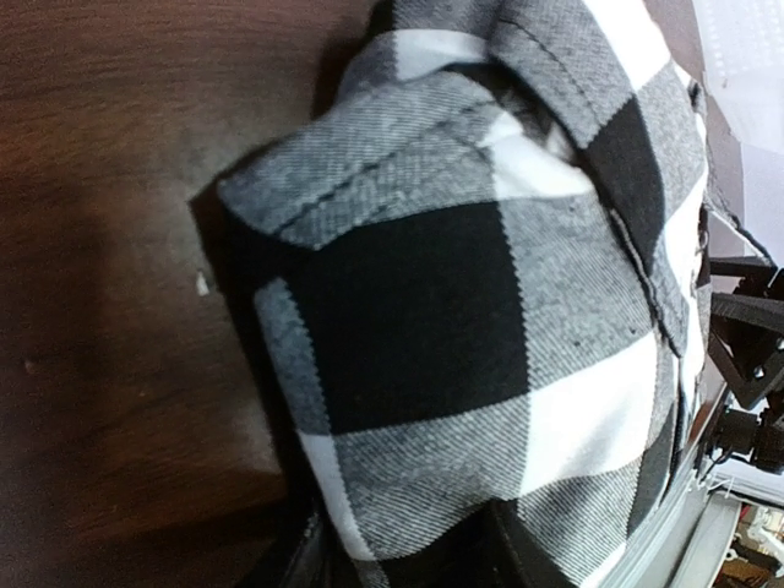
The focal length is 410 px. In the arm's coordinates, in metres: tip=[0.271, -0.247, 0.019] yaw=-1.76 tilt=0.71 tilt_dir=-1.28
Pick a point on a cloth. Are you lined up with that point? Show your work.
Cloth: pixel (480, 306)
Going straight down, the gripper lands at: (406, 519)
Error right in the picture ≈ -0.004 m
Error up in the picture ≈ 0.056 m
Picture right, in the arm's axes = (cos(yaw), sin(yaw)) = (cos(-1.76), sin(-1.76)) = (-0.188, -0.982)
Picture up, in the arm's axes = (-sin(yaw), cos(yaw)) = (0.982, -0.188)
Move = error right · picture right + error up · picture up = -0.004 · (-0.188, -0.982) + 0.056 · (0.982, -0.188) = (0.056, -0.007) m
Goal = tip + move = (0.271, -0.247) + (0.056, -0.007) = (0.327, -0.254) m
Distance to move = √(0.056² + (-0.007)²) = 0.056 m
Lined up (within 0.02 m)? 0.056 ≥ 0.02, so no
